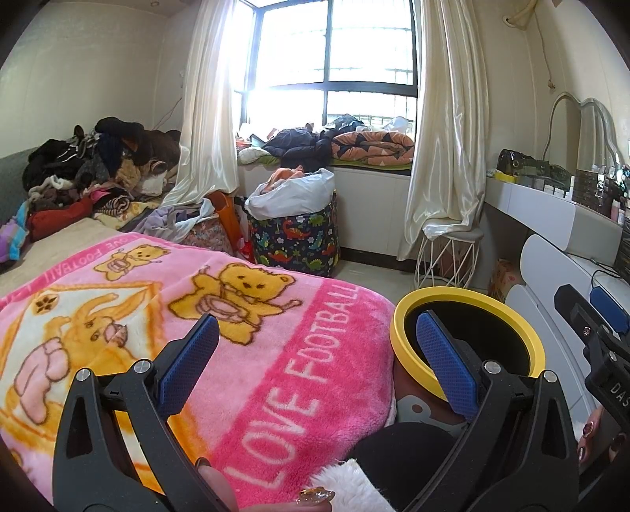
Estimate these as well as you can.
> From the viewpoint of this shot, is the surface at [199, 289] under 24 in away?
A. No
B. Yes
B.
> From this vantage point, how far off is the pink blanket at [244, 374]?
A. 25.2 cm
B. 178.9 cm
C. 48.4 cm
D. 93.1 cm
A.
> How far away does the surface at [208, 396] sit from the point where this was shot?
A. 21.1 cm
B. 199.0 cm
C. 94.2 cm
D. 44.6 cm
A.
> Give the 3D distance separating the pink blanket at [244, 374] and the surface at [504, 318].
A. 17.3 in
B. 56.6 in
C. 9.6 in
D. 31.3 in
A.
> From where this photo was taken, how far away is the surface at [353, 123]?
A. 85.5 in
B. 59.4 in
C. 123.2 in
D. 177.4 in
B.
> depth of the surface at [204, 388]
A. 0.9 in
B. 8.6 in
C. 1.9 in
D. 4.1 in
B.
